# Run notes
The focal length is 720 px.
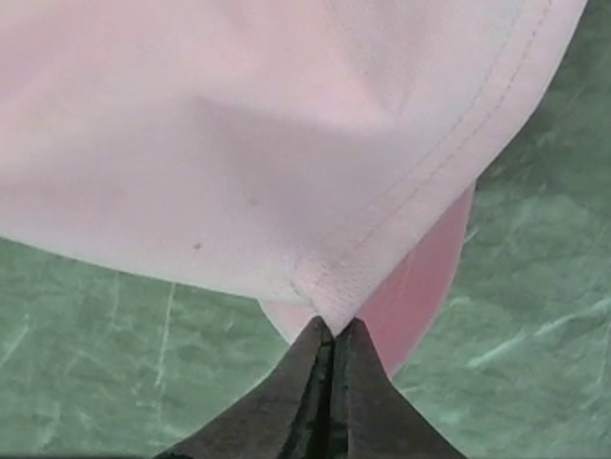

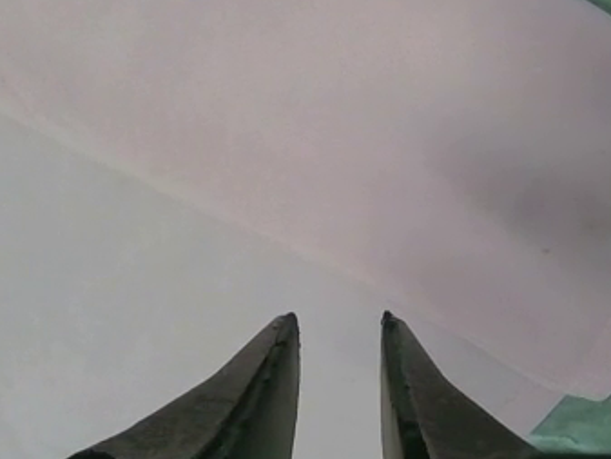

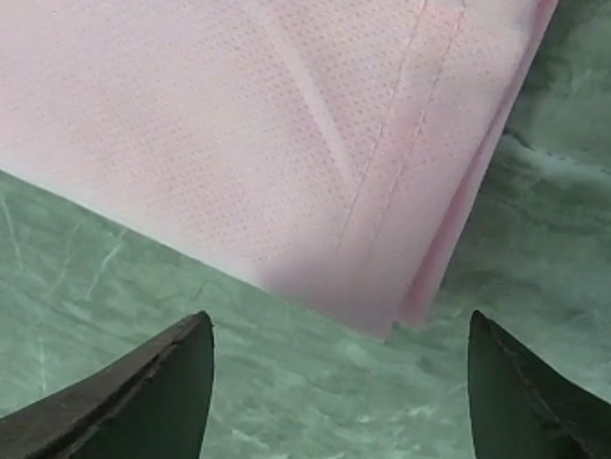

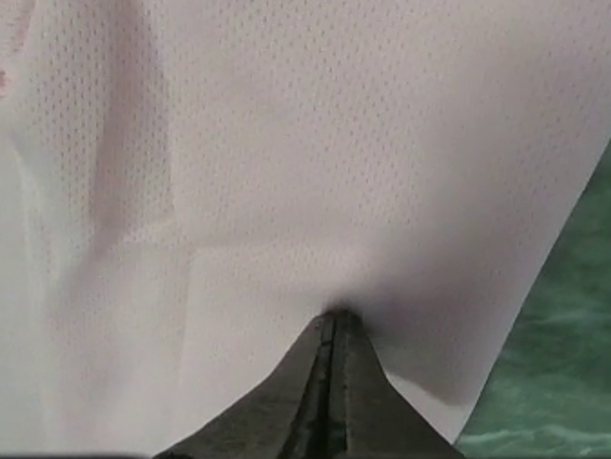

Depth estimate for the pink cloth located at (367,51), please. About 4.3in.
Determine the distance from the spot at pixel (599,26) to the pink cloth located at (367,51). ~1.3in
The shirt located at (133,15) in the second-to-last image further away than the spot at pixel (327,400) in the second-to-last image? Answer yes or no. no
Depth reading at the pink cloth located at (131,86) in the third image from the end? I'd estimate 8.1in.
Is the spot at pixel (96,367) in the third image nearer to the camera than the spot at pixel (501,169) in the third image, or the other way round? Should be the spot at pixel (501,169) in the third image.
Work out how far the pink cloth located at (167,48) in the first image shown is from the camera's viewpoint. The depth is 9.5in.
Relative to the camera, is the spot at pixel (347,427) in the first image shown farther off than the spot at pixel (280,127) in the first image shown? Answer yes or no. no
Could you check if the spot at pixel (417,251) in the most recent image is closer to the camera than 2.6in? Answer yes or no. no
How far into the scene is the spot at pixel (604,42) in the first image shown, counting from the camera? Looks like 8.8in.
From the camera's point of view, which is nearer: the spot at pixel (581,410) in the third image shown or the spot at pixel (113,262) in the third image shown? That's the spot at pixel (581,410) in the third image shown.
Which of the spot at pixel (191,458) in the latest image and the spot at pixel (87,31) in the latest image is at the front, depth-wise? The spot at pixel (191,458) in the latest image is closer to the camera.
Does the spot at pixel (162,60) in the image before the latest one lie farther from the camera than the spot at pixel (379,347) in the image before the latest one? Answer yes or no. no
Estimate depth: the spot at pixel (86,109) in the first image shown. Close to 9.9in.
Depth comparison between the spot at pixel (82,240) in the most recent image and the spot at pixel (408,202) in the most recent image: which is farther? Probably the spot at pixel (82,240) in the most recent image.
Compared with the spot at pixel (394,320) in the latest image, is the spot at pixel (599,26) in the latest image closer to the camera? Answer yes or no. yes
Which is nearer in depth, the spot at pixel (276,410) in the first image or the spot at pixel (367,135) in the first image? That would be the spot at pixel (276,410) in the first image.
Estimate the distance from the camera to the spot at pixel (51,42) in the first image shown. Close to 9.8in.
